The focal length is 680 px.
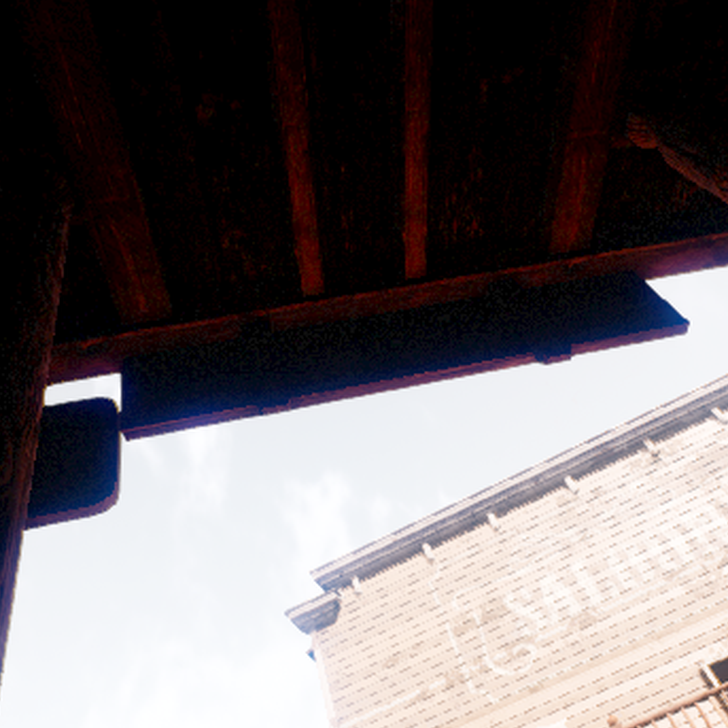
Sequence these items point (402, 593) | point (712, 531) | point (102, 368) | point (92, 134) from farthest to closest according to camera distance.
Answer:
point (402, 593) → point (712, 531) → point (102, 368) → point (92, 134)

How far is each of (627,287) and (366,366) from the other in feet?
3.53

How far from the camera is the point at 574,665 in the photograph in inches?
493

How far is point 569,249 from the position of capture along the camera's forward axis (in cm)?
268

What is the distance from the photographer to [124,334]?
93.3 inches

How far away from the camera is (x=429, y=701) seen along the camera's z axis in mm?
13076

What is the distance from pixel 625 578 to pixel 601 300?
1271 cm

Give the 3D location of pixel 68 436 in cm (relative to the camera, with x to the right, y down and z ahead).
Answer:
(-92, 24, 213)

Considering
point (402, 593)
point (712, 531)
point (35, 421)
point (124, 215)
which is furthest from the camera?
point (402, 593)

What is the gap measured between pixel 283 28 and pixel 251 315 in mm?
872

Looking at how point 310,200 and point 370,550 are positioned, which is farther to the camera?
point 370,550

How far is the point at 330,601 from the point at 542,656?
16.7 feet

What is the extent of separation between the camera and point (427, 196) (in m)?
2.41

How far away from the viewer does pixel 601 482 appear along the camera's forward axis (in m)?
15.3

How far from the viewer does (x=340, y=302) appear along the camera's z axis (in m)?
2.50

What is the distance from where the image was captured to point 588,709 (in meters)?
11.8

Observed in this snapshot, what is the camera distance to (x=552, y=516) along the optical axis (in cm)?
1517

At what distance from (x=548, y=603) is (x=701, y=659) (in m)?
3.03

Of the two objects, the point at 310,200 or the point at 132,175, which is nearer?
the point at 132,175

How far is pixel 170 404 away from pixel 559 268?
1520 mm

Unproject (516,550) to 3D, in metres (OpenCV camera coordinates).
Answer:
(3.47, 4.27, 14.88)

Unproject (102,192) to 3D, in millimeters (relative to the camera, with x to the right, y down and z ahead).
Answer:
(-781, -499, 2147)
